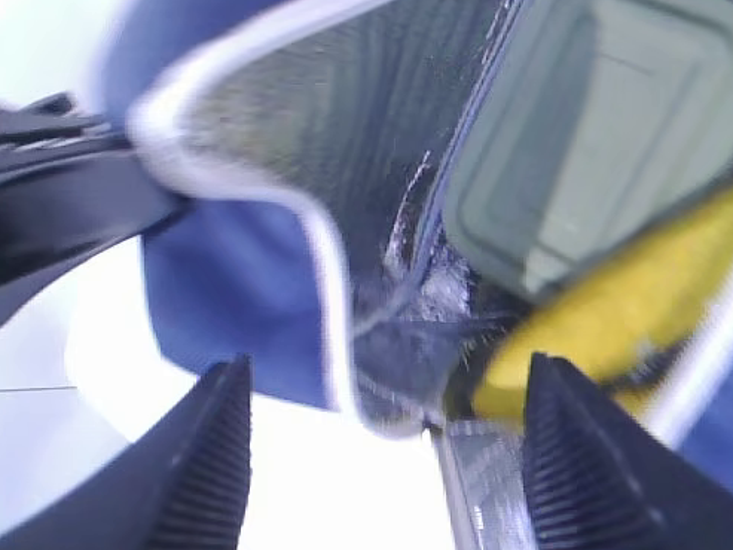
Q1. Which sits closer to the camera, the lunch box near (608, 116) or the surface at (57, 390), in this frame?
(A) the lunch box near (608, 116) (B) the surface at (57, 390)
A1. (A) the lunch box near (608, 116)

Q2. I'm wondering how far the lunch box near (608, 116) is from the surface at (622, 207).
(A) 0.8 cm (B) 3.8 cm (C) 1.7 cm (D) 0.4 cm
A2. (B) 3.8 cm

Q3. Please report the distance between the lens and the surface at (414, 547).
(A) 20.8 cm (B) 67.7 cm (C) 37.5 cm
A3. (C) 37.5 cm

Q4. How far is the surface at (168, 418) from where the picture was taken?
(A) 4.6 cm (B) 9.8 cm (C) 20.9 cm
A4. (B) 9.8 cm

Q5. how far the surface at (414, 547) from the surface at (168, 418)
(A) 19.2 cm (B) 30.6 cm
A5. (B) 30.6 cm

